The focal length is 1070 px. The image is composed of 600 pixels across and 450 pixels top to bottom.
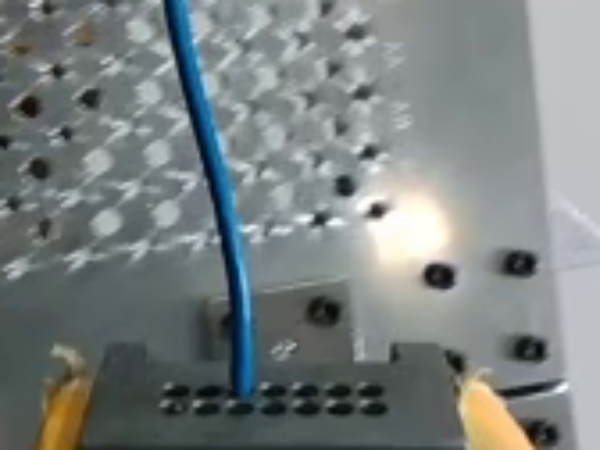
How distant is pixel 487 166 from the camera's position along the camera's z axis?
0.373 meters

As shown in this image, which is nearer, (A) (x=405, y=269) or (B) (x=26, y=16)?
(B) (x=26, y=16)

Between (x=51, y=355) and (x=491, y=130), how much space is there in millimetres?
166

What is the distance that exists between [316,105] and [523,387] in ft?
0.401

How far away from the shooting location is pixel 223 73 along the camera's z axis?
1.161ft

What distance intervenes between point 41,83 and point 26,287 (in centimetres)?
6.5

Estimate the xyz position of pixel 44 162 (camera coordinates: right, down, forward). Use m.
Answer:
(-0.082, -0.020, 0.345)

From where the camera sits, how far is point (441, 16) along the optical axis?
369 mm

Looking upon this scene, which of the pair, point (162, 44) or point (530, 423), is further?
point (530, 423)

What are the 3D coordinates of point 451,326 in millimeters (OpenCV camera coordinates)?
(52, 35, 371)

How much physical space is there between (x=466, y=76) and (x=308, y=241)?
0.078 meters

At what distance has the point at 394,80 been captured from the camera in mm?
366

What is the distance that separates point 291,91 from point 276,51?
1.4 cm

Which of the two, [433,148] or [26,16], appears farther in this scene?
[433,148]

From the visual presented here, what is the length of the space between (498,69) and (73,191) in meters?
0.149

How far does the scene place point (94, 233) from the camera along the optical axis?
13.62 inches

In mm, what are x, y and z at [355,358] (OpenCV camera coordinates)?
(19, 45, 358)

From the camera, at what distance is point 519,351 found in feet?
1.232

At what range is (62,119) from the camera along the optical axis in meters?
0.344

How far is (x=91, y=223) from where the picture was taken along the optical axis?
346 millimetres

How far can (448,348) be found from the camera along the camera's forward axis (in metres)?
0.372
